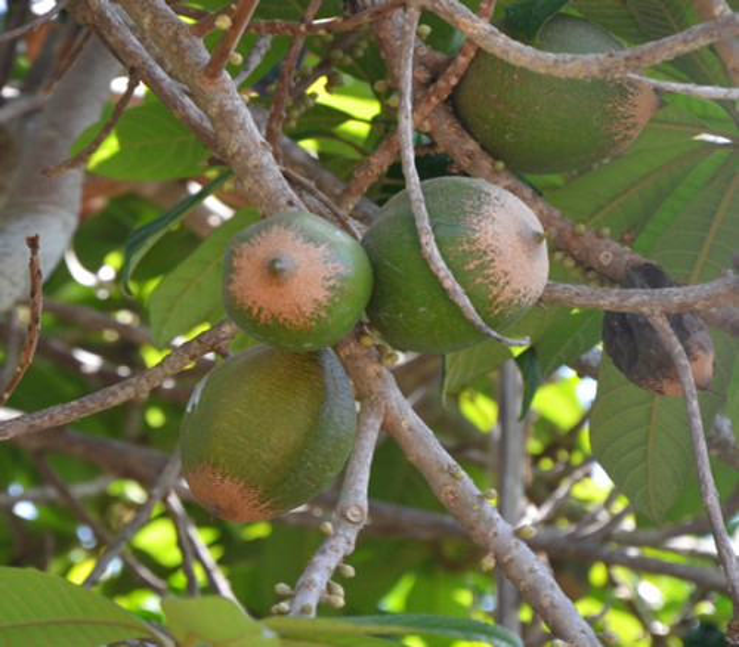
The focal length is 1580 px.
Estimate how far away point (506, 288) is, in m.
0.629
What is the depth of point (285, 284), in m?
0.610
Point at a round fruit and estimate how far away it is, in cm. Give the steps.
Pixel: (552, 105)
Edge pixels: (455, 108), (656, 102)
Apparent size = sqrt((656 - 455)**2 + (108 - 102)**2) = 201 px
Physical size ~ 9.2 cm
Distance from the camera = focal length * physical size / apparent size = 1580 * 9.2 / 201 = 72.3 cm
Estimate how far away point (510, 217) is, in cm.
63.4
